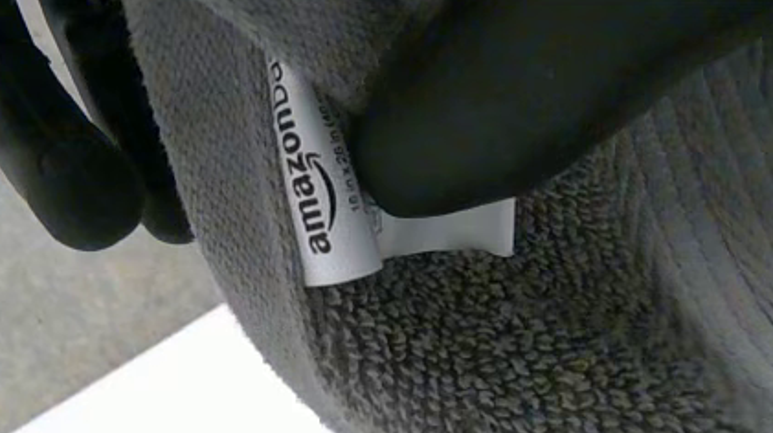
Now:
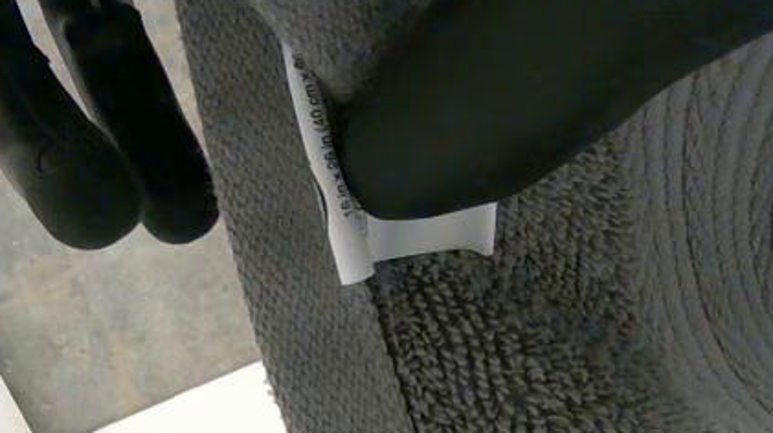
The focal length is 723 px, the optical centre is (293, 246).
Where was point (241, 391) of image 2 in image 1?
[65, 425]
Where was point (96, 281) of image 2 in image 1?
out of view
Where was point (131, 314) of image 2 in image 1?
out of view
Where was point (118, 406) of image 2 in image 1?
out of view
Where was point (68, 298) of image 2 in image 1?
out of view
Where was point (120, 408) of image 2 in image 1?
out of view
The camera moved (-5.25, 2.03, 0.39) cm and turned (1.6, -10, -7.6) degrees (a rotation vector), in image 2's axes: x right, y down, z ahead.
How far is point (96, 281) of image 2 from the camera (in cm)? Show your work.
In image 1: out of view, so can't triangulate
Depth by eye: about 59.3 cm
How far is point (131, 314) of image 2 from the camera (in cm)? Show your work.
In image 1: out of view, so can't triangulate
Depth by eye: about 59.9 cm
